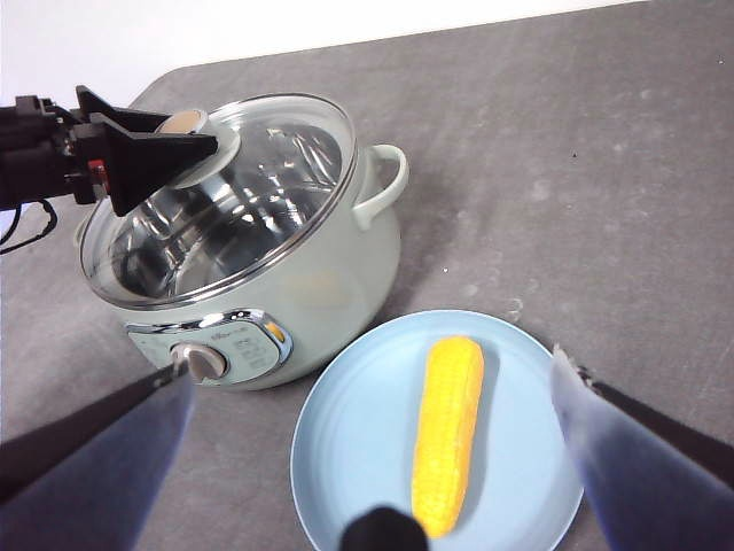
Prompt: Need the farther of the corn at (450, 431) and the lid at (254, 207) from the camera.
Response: The lid.

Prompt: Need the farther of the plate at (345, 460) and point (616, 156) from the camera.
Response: Point (616, 156).

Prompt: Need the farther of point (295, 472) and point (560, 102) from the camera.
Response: Point (560, 102).

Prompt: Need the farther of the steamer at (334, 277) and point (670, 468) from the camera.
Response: The steamer at (334, 277).

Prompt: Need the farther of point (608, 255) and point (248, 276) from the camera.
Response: Point (608, 255).

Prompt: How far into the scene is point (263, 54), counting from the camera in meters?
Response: 0.917 m.

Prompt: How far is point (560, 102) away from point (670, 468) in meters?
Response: 0.550 m.

